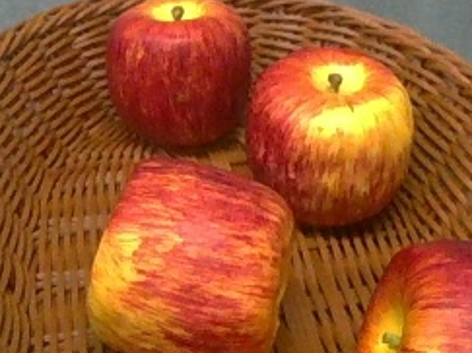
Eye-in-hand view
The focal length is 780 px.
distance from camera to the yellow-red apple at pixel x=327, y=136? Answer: 29.8 centimetres from the camera.
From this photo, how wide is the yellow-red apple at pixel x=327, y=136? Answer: Around 6.7 centimetres, I'd say.
